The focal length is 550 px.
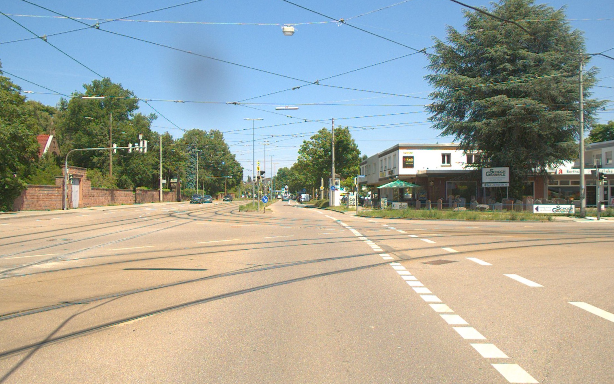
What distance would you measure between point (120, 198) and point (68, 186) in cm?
1653

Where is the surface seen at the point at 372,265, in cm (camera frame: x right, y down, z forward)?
(145, 156, 1231)

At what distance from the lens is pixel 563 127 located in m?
43.7

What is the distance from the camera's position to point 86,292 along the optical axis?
8.87 m

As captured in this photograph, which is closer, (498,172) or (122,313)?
(122,313)

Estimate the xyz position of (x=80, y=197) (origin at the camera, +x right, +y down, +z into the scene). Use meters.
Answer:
(-22.83, 0.48, 55.82)

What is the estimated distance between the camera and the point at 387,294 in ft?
28.6

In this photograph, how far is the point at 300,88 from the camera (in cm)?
2044

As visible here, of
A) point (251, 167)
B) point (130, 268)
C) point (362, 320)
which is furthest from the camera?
point (251, 167)

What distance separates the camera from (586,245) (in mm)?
17705

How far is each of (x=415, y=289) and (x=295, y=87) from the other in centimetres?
1255

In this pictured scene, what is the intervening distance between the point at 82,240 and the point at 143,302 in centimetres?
1253

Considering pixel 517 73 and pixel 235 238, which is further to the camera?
pixel 517 73

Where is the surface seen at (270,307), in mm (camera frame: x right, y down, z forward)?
(-505, 1535, 7754)

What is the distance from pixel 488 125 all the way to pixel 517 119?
272 centimetres

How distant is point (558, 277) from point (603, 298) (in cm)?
217

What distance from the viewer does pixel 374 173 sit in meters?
78.6

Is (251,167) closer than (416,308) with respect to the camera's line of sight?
No

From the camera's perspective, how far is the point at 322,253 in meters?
14.8

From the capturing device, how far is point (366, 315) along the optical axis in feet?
24.2

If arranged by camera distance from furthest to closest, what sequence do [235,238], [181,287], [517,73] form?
[517,73] → [235,238] → [181,287]

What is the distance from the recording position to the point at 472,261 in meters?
13.1

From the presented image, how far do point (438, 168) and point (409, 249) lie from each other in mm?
47966
